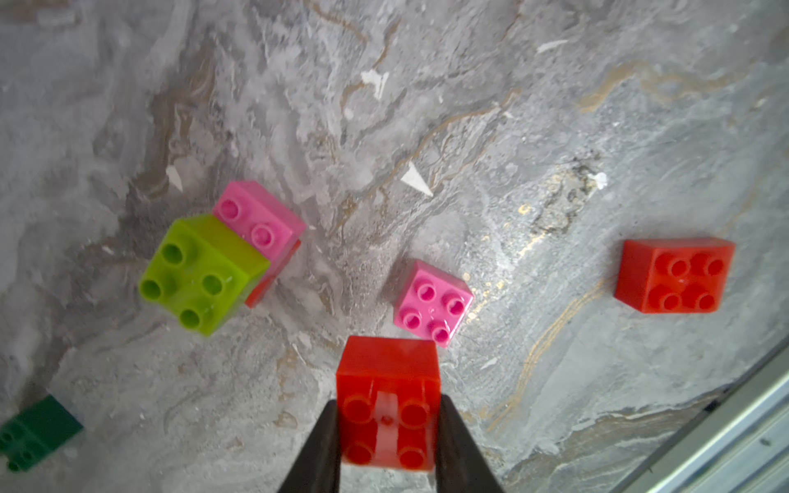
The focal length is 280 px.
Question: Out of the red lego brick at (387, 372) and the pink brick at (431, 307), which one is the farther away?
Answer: pink brick

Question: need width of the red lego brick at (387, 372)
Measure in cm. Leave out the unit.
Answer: 3.0

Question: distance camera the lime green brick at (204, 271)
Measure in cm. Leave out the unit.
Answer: 10.0

